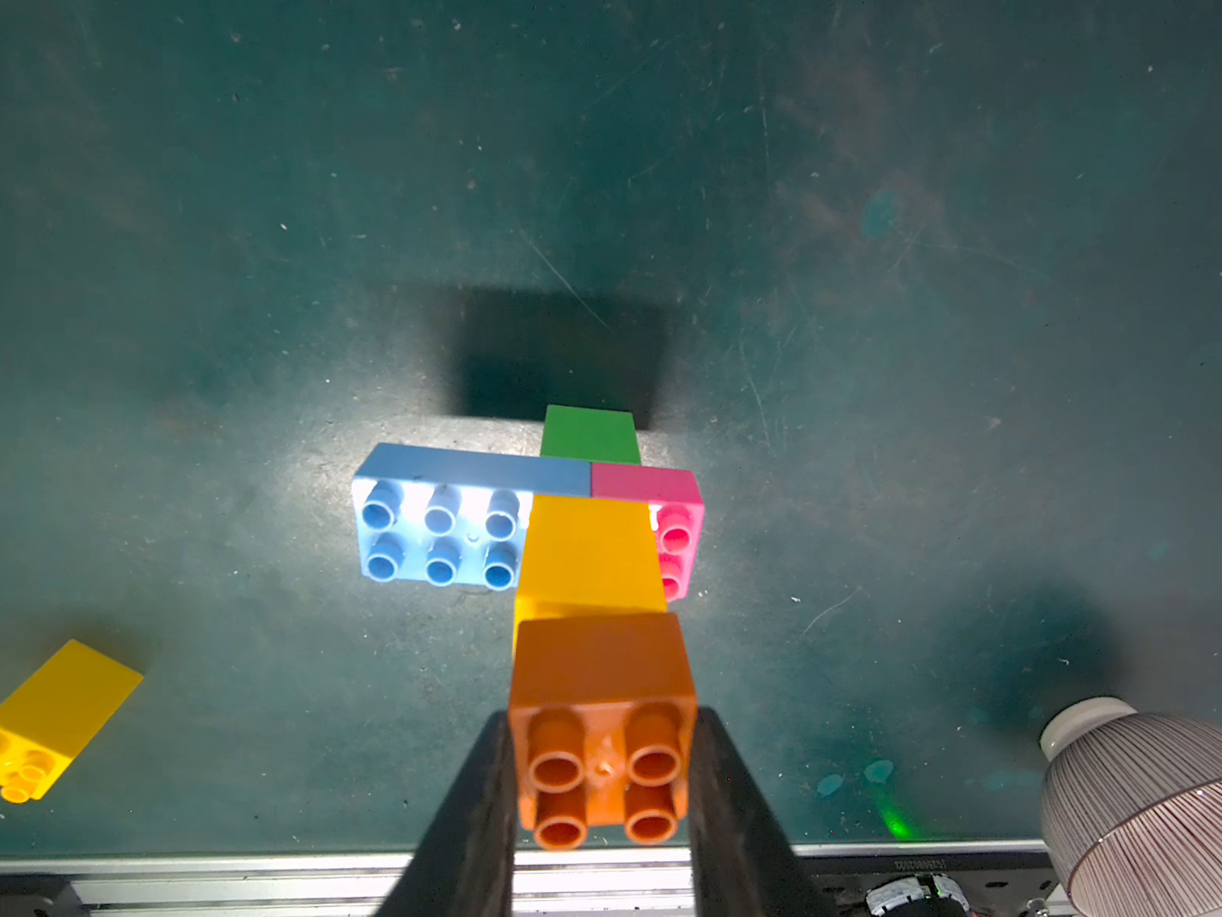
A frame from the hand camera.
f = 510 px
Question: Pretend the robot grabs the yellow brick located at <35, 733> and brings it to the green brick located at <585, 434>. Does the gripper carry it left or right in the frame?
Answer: right

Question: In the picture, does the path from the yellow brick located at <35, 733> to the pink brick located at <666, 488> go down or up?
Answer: up

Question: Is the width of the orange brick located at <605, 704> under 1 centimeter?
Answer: nope

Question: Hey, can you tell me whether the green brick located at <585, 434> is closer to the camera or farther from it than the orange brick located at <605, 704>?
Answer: farther

